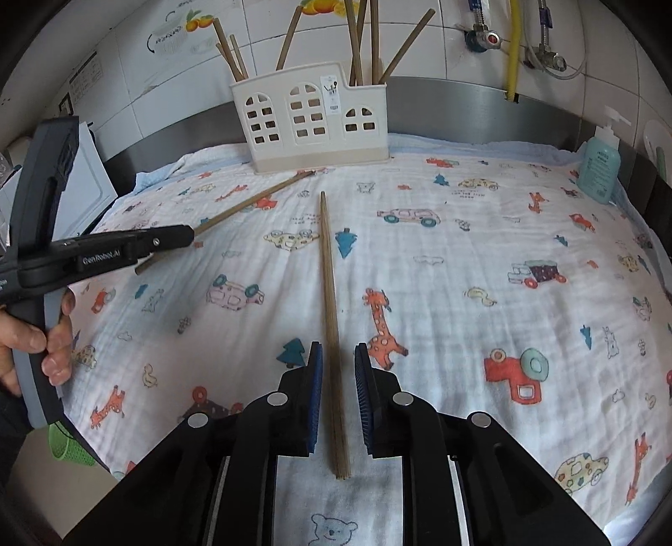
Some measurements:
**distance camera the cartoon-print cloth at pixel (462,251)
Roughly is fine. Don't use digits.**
Eighteen centimetres

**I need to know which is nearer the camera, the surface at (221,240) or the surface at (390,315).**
The surface at (390,315)

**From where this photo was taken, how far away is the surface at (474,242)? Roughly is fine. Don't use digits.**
Eighteen centimetres

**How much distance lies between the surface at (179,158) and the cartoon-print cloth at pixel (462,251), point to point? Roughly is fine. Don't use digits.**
Fifty-seven centimetres

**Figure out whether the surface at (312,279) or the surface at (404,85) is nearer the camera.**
The surface at (312,279)

